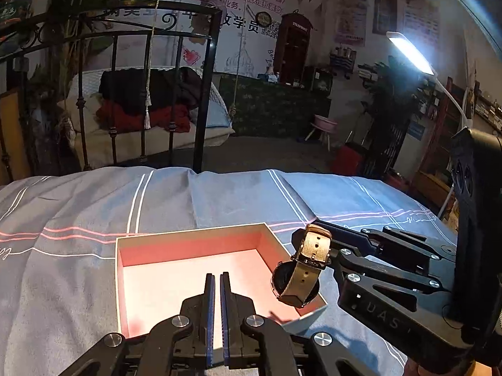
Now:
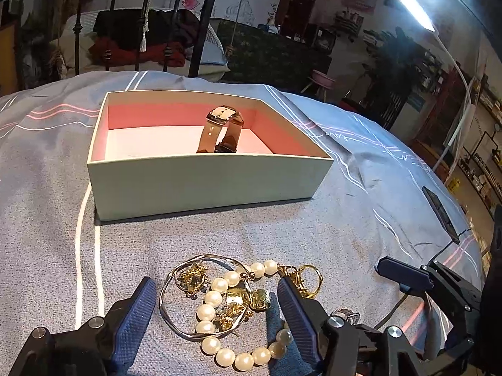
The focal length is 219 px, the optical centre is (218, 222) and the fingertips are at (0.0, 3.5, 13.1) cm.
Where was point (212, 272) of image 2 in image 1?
out of view
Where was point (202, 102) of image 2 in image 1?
[208, 237]
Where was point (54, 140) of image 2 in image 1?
[74, 280]
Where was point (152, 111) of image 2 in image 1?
[162, 250]
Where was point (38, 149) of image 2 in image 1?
[61, 291]
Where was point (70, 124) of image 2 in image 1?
[85, 256]
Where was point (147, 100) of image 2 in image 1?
[156, 240]
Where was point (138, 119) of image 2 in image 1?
[150, 256]
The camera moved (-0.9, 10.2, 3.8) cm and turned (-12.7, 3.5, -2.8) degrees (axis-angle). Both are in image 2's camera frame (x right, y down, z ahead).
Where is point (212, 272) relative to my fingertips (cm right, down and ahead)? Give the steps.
In image 1: out of view, so can't triangulate
Estimated depth ~ 13.0 cm
Right of the camera = (x - centre x) * depth / focal length = (212 - 218) * 13.0 / 219 = -0.4 cm
Down from the camera = (y - centre y) * depth / focal length = (272 - 222) * 13.0 / 219 = 3.0 cm
Offset = (right, down, depth) - fingertips = (-0.4, 3.0, 13.0) - (0.0, 3.5, 13.1) = (-0.4, -0.5, -0.1) cm
If I closed now, would that point be between the fingertips? yes
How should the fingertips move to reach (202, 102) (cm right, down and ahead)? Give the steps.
In image 1: (208, 237)
Lens distortion: too large to triangulate
Estimated depth ~ 23.5 cm
Right of the camera ~ -1.9 cm
Down from the camera ~ -14.6 cm
Offset = (right, down, depth) - fingertips = (-1.9, -14.6, 23.5) - (0.0, 3.5, 13.1) = (-1.9, -18.1, 10.4) cm
If I closed now, would that point be between the fingertips? no
